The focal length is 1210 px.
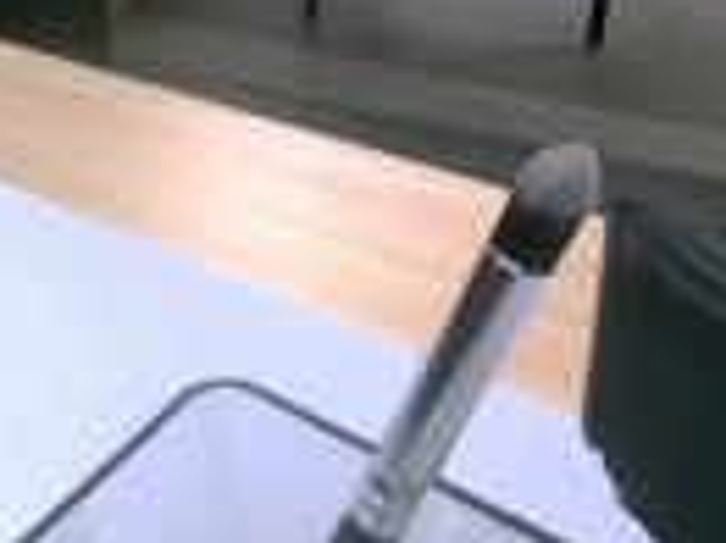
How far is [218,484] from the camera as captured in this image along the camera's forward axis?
166 mm

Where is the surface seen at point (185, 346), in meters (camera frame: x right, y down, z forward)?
(-0.047, 0.020, 0.317)

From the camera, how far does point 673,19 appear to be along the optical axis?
72.71 inches

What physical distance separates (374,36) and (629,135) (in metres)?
0.425

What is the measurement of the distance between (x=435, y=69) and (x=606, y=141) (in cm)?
28.0

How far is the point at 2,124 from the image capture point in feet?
1.456

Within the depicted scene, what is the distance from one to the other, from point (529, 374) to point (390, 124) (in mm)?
1370

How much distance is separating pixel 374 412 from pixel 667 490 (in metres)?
0.201

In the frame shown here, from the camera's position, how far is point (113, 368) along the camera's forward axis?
0.309 metres

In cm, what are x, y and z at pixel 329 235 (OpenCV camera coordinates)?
(-1.2, -1.2, 38.8)

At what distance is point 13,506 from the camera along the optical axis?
0.273 metres

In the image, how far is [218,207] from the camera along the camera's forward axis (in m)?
0.399

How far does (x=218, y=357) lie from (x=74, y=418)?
0.041 meters

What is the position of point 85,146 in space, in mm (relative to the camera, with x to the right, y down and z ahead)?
(-101, -46, 431)

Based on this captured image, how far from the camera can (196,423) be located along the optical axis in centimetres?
16.1

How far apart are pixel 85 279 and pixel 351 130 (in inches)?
53.28

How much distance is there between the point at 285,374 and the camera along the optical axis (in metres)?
0.309

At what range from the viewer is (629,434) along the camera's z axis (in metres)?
0.105
